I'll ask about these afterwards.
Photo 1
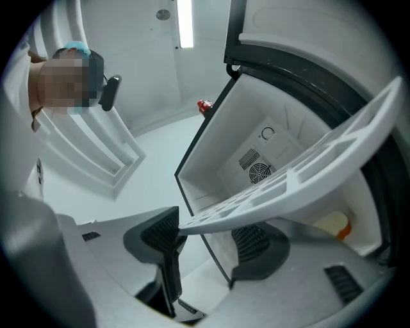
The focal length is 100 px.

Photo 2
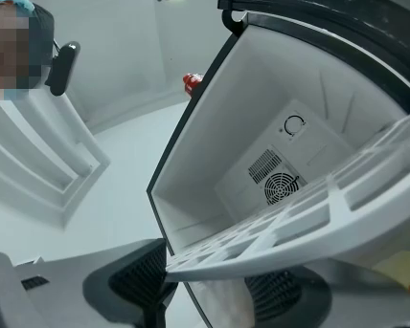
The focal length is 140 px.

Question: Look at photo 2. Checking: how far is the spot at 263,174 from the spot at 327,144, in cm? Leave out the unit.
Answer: 14.6

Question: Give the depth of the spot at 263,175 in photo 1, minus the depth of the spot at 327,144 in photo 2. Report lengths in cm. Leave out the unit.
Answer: 7.7

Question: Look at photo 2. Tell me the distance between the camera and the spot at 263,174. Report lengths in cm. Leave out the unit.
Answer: 31.5

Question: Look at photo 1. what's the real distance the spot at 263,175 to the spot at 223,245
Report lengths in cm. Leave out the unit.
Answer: 26.5

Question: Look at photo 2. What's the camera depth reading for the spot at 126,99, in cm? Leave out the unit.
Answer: 199.6

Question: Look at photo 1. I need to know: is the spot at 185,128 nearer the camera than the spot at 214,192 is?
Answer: nope

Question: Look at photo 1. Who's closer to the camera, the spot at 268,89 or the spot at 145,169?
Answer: spot at 268,89

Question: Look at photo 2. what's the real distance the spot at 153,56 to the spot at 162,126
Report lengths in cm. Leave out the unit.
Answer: 122.9

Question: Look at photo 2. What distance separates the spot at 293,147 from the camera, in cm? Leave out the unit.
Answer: 26.6

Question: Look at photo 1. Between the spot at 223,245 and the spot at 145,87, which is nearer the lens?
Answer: spot at 223,245

